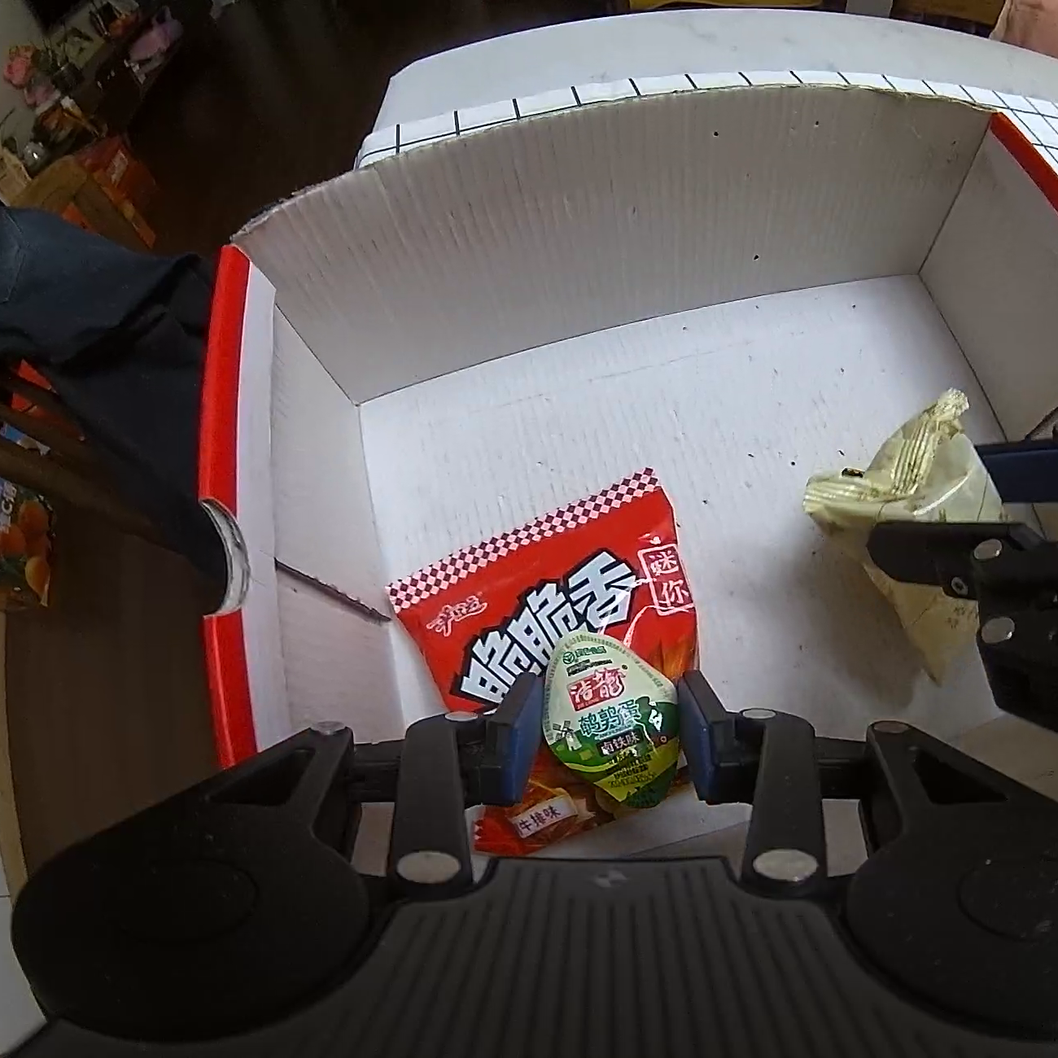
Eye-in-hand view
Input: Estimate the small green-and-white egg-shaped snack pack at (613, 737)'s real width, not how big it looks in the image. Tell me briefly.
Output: Probably around 4.2 cm.
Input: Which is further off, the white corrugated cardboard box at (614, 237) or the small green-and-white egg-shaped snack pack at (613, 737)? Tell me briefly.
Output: The white corrugated cardboard box, it's more distant.
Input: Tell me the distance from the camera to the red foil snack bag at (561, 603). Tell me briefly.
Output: Its depth is about 18.4 cm.
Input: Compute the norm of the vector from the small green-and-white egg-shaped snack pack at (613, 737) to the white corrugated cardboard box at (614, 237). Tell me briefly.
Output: Roughly 16.6 cm in a straight line.
